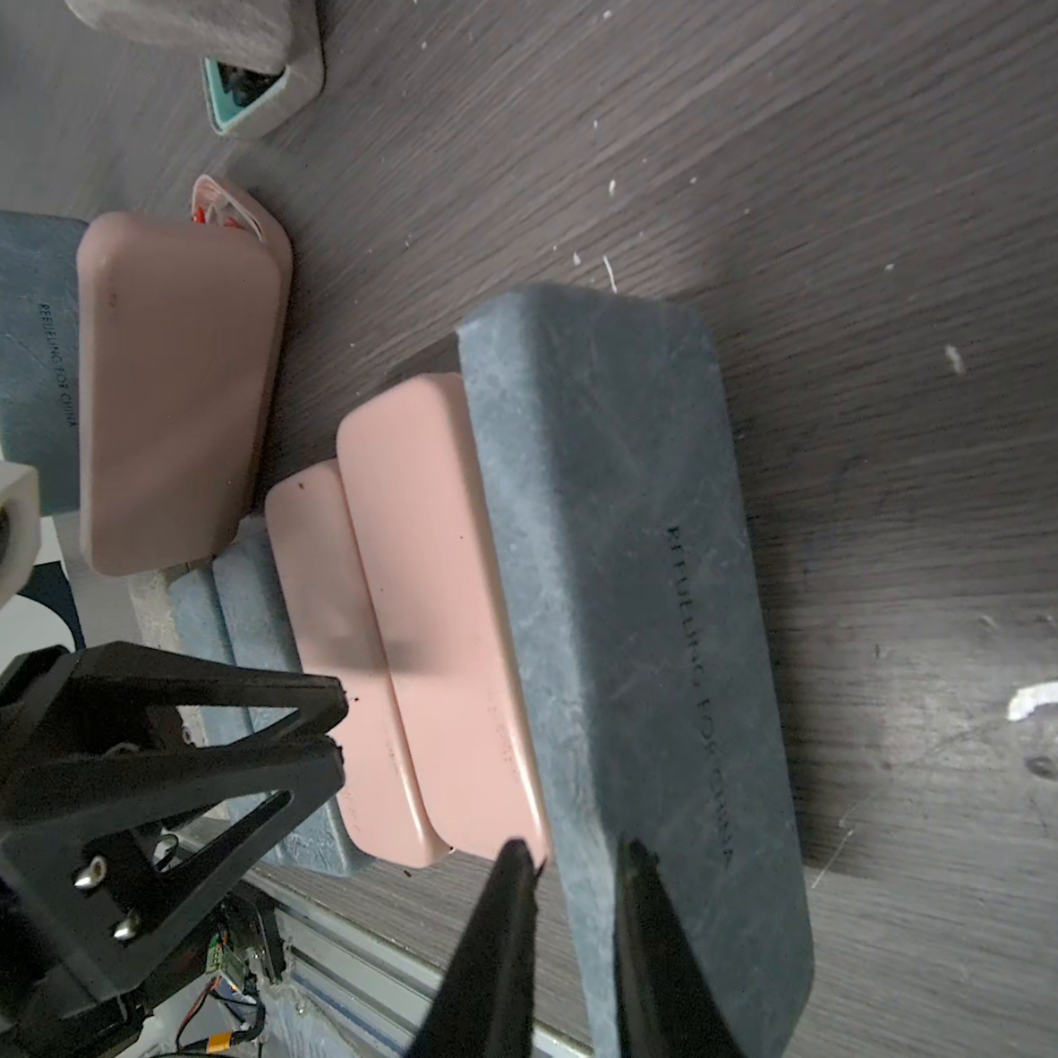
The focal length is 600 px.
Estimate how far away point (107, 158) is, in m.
0.398
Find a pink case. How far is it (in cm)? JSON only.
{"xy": [333, 623], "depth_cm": 25.7}
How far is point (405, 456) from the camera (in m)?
0.207
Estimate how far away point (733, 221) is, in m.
0.156
